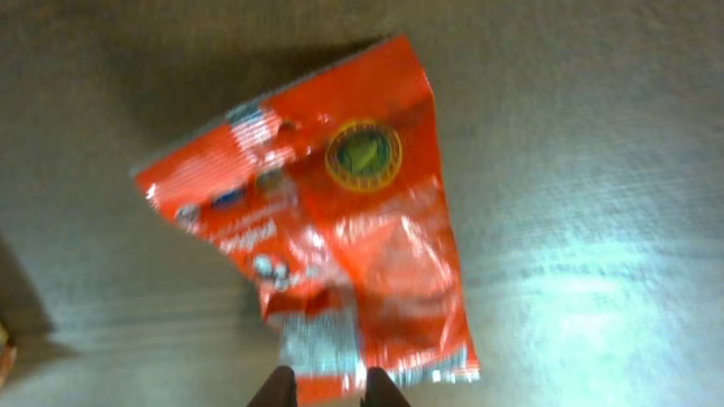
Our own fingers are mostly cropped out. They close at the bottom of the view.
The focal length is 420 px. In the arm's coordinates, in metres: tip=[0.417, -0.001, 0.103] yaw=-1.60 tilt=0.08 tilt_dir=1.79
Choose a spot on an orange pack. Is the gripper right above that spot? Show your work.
Orange pack: pixel (300, 183)
Spot straight below the gripper: (342, 254)
Offset right in the image ~ -0.016 m
Offset up in the image ~ 0.025 m
Image right, in the arm's axes = (cos(yaw), sin(yaw)) = (cos(-1.60), sin(-1.60)) = (-0.029, -1.000)
Image up, in the arm's axes = (-sin(yaw), cos(yaw)) = (1.000, -0.029)
Move = offset right * image right + offset up * image up = -0.016 * (-0.029, -1.000) + 0.025 * (1.000, -0.029) = (0.025, 0.015) m
Goal = tip + move = (0.417, -0.001) + (0.025, 0.015) = (0.442, 0.014) m
Length of the move = sqrt(0.025**2 + 0.015**2) = 0.029 m
Lined up (within 0.02 m)? 0.029 >= 0.02, so no
